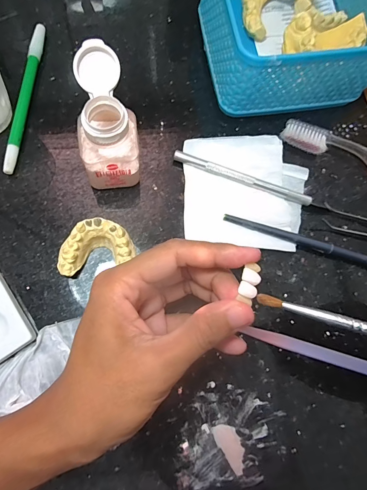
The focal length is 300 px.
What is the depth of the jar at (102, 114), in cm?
21.9
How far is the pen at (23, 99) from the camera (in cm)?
26.2
